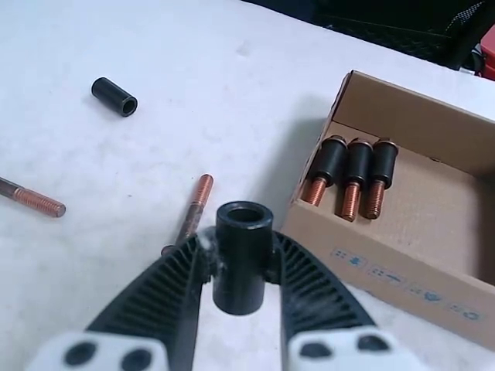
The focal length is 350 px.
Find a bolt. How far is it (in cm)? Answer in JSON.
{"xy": [385, 151], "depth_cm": 25.1}
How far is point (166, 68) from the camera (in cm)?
30.8
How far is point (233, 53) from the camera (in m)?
0.33
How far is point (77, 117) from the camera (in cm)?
26.3
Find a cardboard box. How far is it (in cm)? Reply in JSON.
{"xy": [423, 258], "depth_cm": 17.0}
